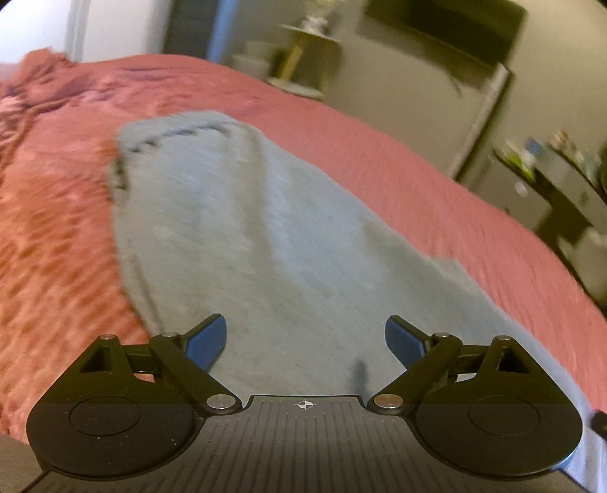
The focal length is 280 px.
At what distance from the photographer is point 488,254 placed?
1.115ft

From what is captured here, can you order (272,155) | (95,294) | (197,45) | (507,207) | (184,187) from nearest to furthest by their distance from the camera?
(95,294) → (184,187) → (272,155) → (507,207) → (197,45)

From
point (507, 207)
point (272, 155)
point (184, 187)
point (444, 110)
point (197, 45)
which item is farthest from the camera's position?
point (197, 45)

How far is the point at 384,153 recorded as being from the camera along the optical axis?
1.526 feet

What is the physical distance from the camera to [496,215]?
1.538 ft

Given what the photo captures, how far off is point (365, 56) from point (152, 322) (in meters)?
1.970

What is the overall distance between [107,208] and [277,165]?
0.164 metres

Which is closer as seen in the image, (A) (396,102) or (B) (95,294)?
(B) (95,294)

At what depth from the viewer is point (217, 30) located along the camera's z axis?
169.7 cm

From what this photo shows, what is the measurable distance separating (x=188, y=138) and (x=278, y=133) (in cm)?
18.6

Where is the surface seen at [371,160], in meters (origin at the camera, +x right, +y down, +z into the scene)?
(0.106, -0.142, 0.422)

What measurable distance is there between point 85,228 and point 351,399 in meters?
0.235

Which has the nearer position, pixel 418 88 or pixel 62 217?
pixel 62 217

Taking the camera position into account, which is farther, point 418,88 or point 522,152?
point 418,88

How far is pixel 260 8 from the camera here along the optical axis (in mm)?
1543

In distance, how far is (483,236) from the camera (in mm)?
373

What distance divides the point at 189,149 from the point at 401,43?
1818 mm

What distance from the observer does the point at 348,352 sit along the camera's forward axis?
6.51 inches

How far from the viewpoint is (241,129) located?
0.868 feet

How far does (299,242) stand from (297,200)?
0.048 metres

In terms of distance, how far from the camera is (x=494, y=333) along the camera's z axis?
7.94 inches

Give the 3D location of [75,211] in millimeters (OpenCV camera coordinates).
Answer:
(-206, -36, 192)

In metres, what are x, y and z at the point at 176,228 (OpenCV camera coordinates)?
(-0.086, -0.015, 0.179)
